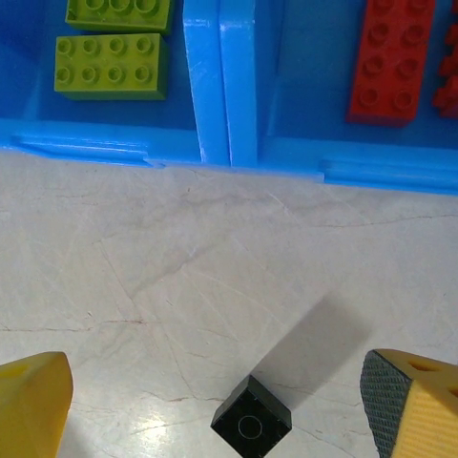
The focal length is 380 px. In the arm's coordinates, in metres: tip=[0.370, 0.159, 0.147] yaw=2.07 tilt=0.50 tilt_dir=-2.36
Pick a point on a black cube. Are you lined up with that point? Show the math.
Black cube: pixel (252, 420)
Going straight down, the gripper lands at: (250, 294)
Gap right in the image ≈ 0.002 m
Gap up in the image ≈ -0.066 m
Image right, in the arm's axes = (cos(yaw), sin(yaw)) = (cos(2.07), sin(2.07)) = (-0.479, 0.878)
Image up, in the arm's axes = (-sin(yaw), cos(yaw)) = (-0.878, -0.479)
Move = gap right × image right + gap up × image up = 0.002 × (-0.479, 0.878) + (-0.066) × (-0.878, -0.479) = (0.057, 0.033) m
Goal = tip + move = (0.370, 0.159) + (0.057, 0.033) = (0.427, 0.192) m
Distance to move = √(0.057² + 0.033²) = 0.066 m
Lined up (within 0.02 m)? 0.066 ≥ 0.02, so no
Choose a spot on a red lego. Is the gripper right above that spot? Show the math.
Red lego: pixel (392, 54)
Going straight down, the gripper lands at: (250, 294)
Gap right in the image ≈ 0.076 m
Gap up in the image ≈ 0.124 m
Image right, in the arm's axes = (cos(yaw), sin(yaw)) = (cos(2.07), sin(2.07)) = (-0.479, 0.878)
Image up, in the arm's axes = (-sin(yaw), cos(yaw)) = (-0.878, -0.479)
Move = gap right × image right + gap up × image up = 0.076 × (-0.479, 0.878) + 0.124 × (-0.878, -0.479) = (-0.145, 0.007) m
Goal = tip + move = (0.370, 0.159) + (-0.145, 0.007) = (0.225, 0.166) m
Distance to move = √((-0.145)² + 0.007²) = 0.145 m
Lined up (within 0.02 m)? 0.145 ≥ 0.02, so no
